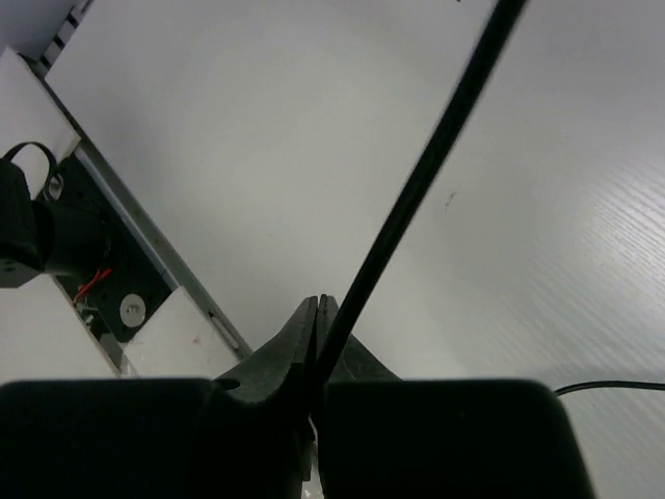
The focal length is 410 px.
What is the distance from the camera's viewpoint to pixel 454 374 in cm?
26.3

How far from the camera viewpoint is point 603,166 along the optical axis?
0.787 feet

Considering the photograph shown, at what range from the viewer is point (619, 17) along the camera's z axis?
242 mm

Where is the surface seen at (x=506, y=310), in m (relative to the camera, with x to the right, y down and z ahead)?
(0.107, 0.036, 0.254)

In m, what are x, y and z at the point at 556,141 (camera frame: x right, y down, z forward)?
(0.136, -0.068, 0.250)

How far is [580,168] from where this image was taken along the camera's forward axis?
0.244 metres

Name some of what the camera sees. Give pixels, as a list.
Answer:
- cord (426,177)

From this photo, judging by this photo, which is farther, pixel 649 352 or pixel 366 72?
pixel 366 72

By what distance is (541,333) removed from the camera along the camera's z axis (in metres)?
0.245

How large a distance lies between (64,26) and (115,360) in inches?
15.48

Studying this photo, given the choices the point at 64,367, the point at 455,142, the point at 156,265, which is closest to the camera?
the point at 455,142

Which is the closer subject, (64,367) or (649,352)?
(649,352)

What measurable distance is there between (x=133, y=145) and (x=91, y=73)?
110 mm

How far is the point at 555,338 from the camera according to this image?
0.795 ft

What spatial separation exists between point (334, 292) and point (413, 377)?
0.080 meters

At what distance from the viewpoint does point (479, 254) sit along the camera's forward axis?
0.862 feet

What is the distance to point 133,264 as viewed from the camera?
0.371 m

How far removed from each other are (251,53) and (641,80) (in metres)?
0.281
